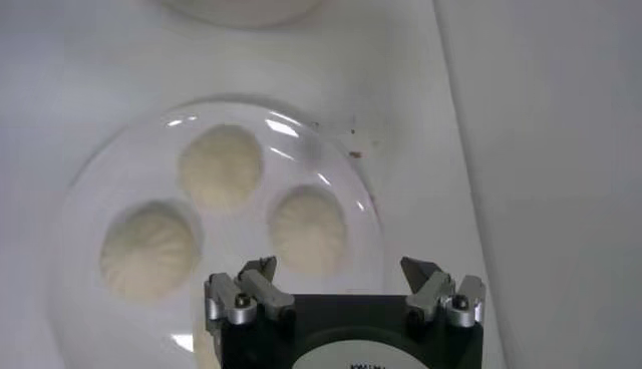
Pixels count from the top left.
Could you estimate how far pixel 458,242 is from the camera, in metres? approx. 0.401 m
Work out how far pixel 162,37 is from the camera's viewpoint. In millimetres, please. approx. 371 mm
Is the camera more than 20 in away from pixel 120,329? no
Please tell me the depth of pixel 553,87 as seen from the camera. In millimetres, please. approx. 317 mm
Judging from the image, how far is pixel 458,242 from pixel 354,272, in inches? approx. 5.5 in
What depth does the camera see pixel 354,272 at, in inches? approx. 14.2 in
